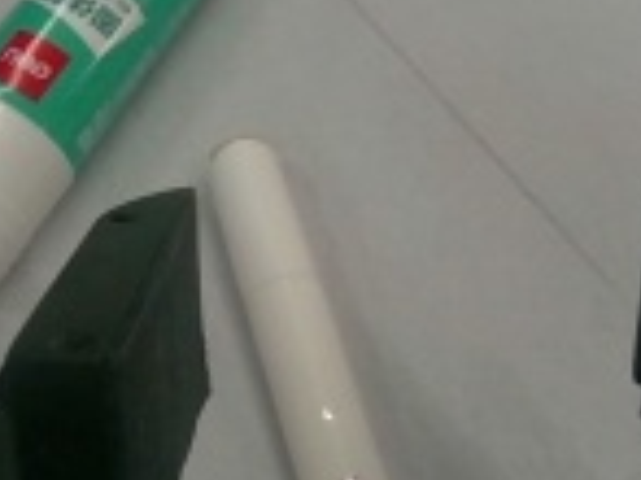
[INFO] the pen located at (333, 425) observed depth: 140 millimetres.
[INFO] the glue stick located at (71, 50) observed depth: 155 millimetres.
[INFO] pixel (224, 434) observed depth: 151 millimetres.
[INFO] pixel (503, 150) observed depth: 175 millimetres.
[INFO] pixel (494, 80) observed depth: 182 millimetres.
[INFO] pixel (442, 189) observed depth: 171 millimetres.
